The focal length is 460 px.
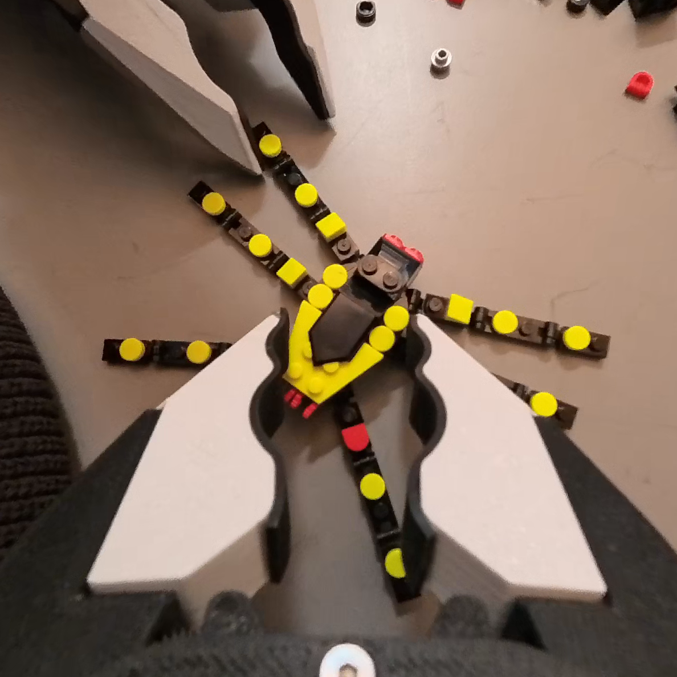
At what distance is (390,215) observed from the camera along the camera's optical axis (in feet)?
0.57

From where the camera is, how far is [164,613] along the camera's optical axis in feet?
0.19

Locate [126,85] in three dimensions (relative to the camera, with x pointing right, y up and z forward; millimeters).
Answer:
(-84, 100, 190)

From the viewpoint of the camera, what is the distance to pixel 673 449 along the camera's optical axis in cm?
15.0

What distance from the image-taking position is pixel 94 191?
0.597 feet

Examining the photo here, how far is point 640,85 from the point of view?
6.92 inches

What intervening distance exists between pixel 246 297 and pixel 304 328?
0.114 ft

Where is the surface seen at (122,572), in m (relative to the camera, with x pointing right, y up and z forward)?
(-0.030, -0.033, 0.063)

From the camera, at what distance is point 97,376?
168 mm

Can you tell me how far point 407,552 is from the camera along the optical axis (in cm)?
7.6

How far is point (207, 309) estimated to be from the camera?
17.0 centimetres

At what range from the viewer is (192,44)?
7.54 inches

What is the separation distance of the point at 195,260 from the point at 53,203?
0.200ft

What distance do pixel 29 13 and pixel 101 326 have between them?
0.453ft

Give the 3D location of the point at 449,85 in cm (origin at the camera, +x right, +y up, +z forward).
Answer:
(4.3, 9.8, 18.1)

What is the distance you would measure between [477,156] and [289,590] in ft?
0.55
